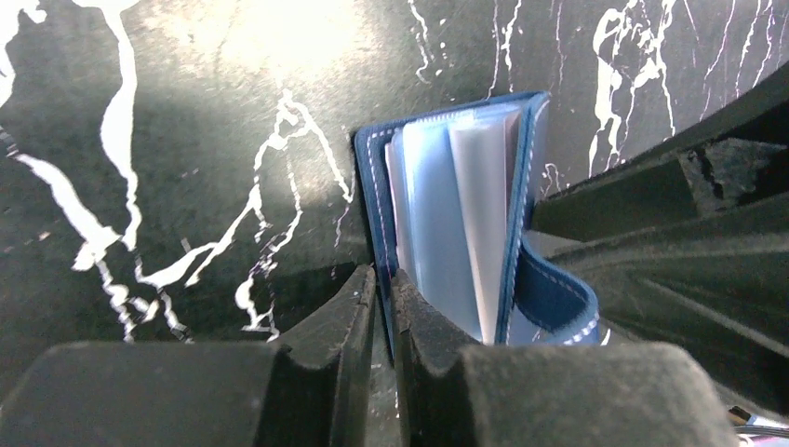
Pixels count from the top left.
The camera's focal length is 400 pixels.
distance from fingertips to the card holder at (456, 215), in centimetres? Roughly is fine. Estimated at 4 cm.
